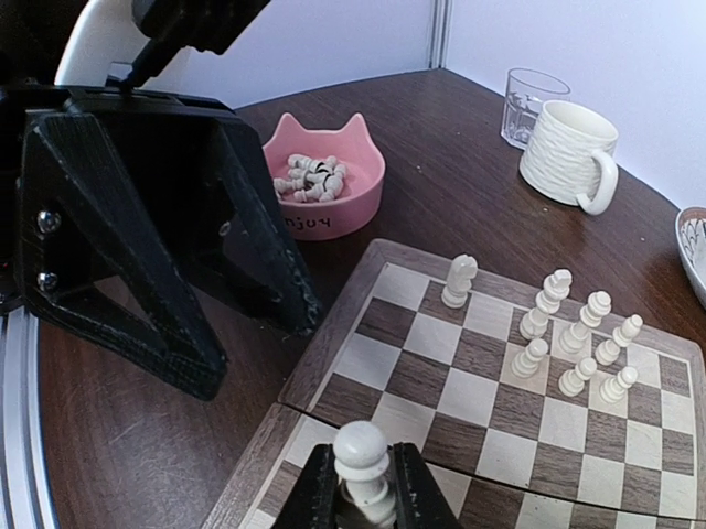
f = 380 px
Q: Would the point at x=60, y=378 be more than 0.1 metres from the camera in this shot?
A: Yes.
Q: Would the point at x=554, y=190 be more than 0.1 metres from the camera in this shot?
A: Yes.
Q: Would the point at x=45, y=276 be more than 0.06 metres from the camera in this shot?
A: Yes.
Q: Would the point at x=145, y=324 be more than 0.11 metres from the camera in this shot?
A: No.
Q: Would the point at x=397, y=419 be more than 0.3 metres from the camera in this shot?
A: No.
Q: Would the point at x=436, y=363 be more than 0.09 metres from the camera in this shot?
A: Yes.
